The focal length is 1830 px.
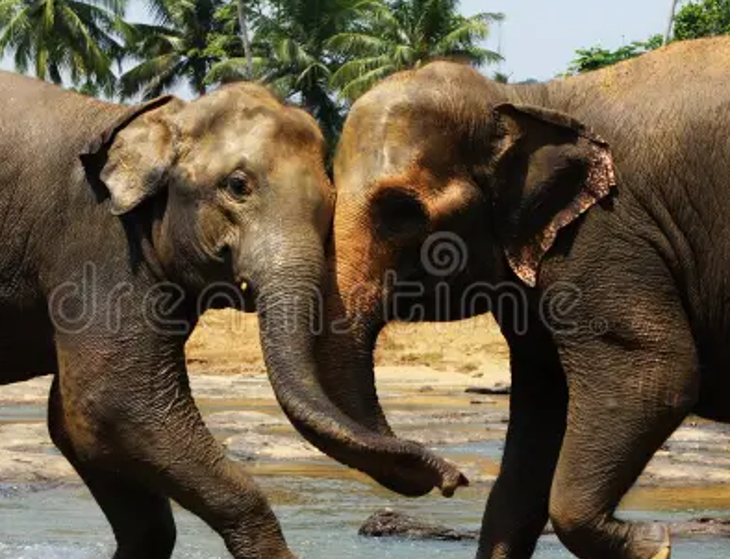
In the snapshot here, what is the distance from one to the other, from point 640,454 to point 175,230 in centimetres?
201

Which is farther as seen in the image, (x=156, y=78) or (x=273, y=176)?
(x=156, y=78)

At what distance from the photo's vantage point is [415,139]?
23.1ft

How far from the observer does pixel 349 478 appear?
16.2 meters

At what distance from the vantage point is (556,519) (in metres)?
6.94

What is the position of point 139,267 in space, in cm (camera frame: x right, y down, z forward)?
(-91, -5, 735)

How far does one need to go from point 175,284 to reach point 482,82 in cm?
148

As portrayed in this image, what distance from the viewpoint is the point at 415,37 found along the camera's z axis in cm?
5045

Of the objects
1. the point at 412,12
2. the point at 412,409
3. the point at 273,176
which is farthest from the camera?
the point at 412,12

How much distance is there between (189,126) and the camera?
729 centimetres

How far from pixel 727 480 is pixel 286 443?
14.5ft

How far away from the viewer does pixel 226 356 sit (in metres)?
40.9

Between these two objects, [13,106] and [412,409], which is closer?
[13,106]

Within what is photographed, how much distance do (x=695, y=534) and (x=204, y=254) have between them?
18.8 ft

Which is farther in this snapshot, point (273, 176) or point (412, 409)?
point (412, 409)

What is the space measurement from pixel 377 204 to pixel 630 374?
1.16m

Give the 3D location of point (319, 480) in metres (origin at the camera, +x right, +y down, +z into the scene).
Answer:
(-0.40, 1.75, 15.92)

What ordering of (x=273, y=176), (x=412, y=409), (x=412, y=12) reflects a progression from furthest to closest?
1. (x=412, y=12)
2. (x=412, y=409)
3. (x=273, y=176)

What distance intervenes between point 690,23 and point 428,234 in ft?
130

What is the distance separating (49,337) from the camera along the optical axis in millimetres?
7631

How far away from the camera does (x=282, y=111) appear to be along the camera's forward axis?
7.16m

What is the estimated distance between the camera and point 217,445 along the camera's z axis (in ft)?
24.4

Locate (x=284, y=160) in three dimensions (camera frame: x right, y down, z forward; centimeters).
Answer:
(-31, -46, 700)
